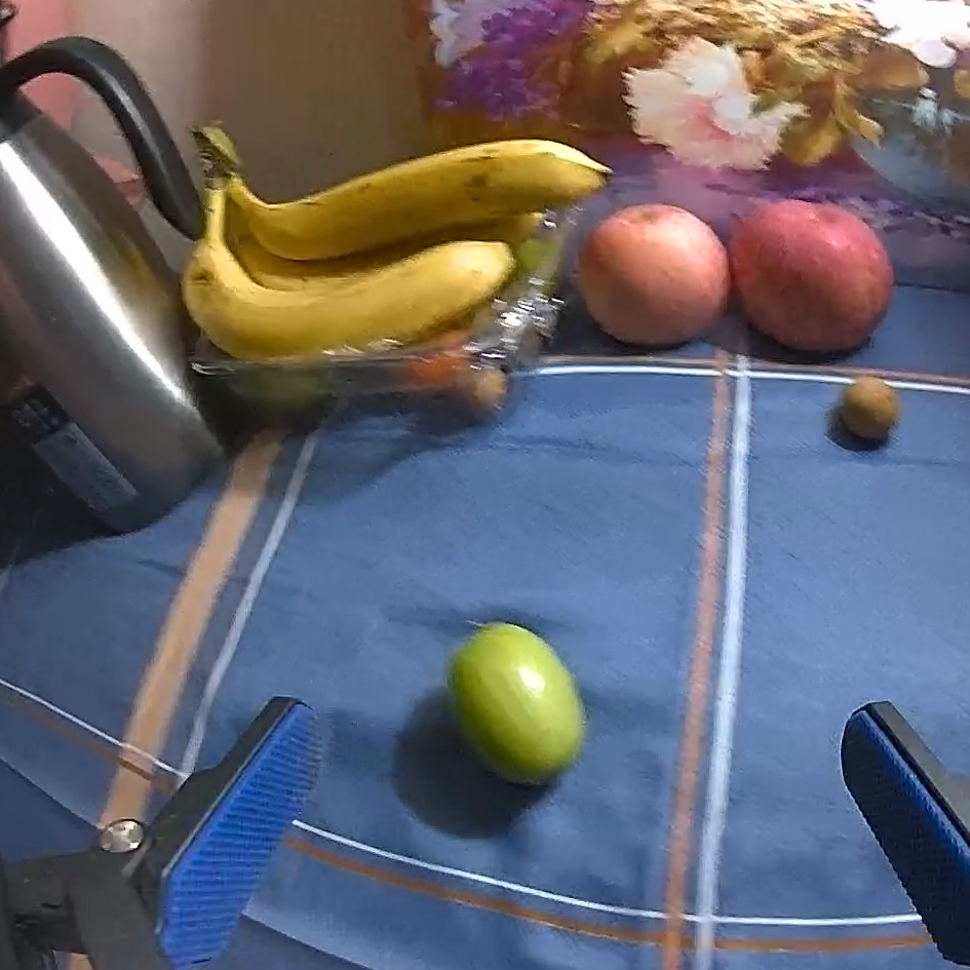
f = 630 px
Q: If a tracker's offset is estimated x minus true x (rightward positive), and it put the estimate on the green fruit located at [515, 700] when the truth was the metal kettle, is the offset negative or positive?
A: positive
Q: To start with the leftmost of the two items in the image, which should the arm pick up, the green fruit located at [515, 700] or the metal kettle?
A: the metal kettle
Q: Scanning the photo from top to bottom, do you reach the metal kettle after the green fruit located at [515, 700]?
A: no
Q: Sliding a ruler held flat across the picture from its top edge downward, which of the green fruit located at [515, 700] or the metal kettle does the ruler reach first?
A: the metal kettle
